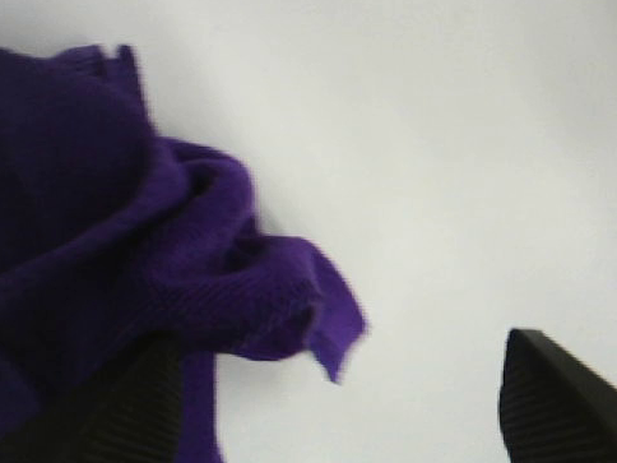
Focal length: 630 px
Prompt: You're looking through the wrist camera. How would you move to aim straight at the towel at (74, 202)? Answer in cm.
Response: 6.1 cm to the left, then 2.2 cm up.

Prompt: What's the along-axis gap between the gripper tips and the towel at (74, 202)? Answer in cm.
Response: 3.7 cm.

